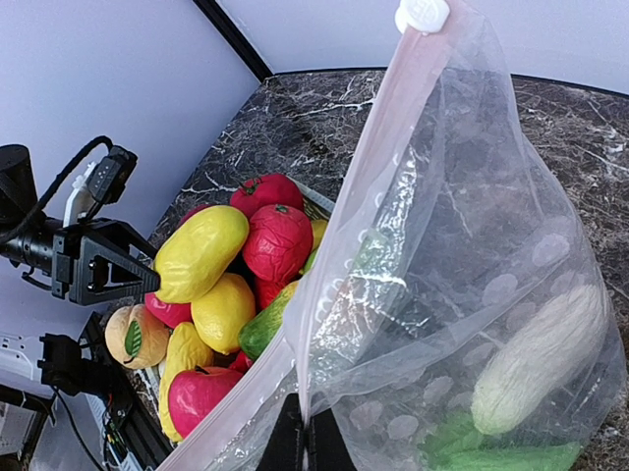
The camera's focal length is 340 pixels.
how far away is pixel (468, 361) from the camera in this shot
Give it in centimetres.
21.0

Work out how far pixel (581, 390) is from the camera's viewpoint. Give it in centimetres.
18.7

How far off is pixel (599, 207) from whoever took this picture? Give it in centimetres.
26.3

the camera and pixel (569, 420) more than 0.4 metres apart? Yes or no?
No.

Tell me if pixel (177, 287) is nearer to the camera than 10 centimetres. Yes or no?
No.

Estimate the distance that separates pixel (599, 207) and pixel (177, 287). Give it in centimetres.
43.0

